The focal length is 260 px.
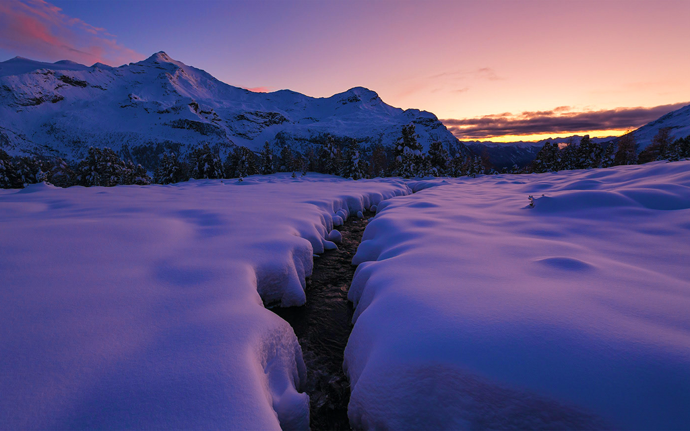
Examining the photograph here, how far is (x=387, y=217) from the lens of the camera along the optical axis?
7.93 meters

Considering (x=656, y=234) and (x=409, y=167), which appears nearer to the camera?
(x=656, y=234)

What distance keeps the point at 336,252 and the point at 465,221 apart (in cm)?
394

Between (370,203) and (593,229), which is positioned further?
(370,203)

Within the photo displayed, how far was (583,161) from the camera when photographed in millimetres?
36656

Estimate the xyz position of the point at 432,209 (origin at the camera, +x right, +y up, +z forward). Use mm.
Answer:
(3103, 228, 9133)

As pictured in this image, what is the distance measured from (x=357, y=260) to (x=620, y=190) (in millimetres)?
7401

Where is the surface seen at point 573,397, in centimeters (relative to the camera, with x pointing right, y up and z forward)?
(163, -130, 183)

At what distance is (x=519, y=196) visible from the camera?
417 inches

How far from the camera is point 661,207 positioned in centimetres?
585

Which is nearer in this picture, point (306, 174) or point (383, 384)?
point (383, 384)

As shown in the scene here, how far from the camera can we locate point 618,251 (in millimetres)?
4211

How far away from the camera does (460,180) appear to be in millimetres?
29391

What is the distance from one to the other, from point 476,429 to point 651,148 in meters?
65.4

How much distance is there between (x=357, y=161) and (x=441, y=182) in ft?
49.5

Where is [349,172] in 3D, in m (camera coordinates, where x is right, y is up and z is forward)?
(0.67, 6.61, 39.03)

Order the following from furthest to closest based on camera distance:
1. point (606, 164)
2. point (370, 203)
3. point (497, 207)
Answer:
1. point (606, 164)
2. point (370, 203)
3. point (497, 207)

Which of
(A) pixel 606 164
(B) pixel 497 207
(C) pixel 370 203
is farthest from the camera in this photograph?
(A) pixel 606 164

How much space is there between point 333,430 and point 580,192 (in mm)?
8560

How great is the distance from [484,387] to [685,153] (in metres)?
58.6

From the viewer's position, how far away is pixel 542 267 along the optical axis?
11.9 ft

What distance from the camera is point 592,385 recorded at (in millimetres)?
1850

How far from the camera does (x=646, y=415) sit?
1662mm
